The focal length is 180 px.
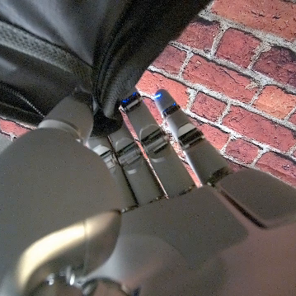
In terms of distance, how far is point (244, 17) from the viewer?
1.414ft

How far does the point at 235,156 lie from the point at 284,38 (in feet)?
0.904

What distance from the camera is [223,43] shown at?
17.94 inches

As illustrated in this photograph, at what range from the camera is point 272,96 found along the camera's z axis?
1.578 feet

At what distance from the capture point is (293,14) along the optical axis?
16.40 inches

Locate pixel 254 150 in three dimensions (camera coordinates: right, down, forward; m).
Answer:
(0.294, 0.007, 0.543)

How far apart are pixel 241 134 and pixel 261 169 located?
119 millimetres

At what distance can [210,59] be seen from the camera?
475 mm

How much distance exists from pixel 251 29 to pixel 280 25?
5.2cm

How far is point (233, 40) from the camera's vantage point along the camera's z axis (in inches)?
17.76

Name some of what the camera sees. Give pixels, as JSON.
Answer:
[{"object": "fabric", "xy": [111, 49]}]

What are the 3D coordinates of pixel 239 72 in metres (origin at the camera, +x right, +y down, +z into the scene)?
(0.219, -0.169, 0.473)

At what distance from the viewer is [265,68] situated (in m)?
0.460

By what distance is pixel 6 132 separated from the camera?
0.695 metres

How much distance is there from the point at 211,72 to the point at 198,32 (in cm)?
9.1
